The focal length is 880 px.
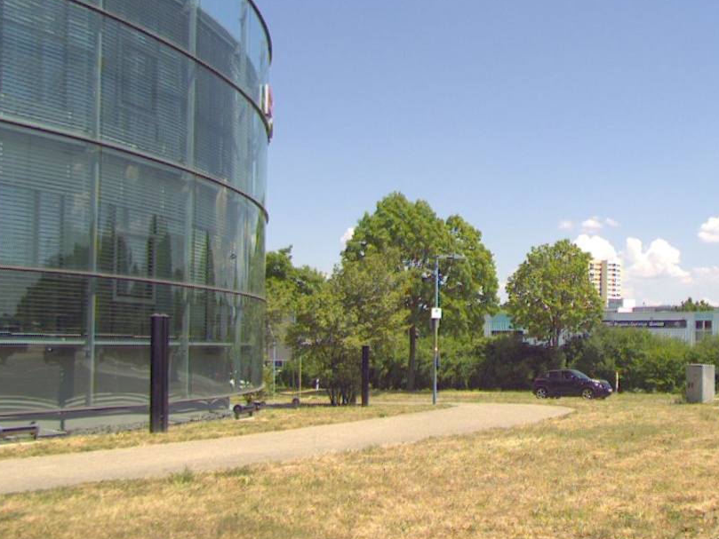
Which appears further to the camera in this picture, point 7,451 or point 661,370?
point 661,370

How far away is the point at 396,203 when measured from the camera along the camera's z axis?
205 feet

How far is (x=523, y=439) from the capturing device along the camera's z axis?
39.4ft

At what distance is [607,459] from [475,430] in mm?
3922

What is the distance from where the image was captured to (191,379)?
63.5 ft

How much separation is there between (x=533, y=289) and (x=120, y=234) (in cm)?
5699

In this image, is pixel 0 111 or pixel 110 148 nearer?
pixel 0 111

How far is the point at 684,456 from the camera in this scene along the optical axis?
10.1 meters

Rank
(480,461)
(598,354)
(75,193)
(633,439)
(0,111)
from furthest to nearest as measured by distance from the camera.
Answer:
(598,354)
(75,193)
(0,111)
(633,439)
(480,461)

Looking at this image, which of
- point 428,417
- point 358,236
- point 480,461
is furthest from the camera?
point 358,236

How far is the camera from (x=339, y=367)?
2927 centimetres

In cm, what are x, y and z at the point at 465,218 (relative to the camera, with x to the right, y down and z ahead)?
(776, -354, 6417)

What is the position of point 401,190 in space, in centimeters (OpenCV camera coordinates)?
(310, -541, 6319)

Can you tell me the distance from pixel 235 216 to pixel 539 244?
55.4 m

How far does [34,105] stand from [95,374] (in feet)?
15.1

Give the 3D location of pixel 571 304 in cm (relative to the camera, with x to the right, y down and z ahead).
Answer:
(1693, 262, 6901)

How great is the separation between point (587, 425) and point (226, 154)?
34.1 feet

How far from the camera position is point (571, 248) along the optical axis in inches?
2870

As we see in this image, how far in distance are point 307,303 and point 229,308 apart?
34.1 ft

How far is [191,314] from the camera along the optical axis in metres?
17.5

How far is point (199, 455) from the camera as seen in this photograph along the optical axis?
1107cm

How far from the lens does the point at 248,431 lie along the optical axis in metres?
14.0

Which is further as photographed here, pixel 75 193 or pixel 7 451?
pixel 75 193
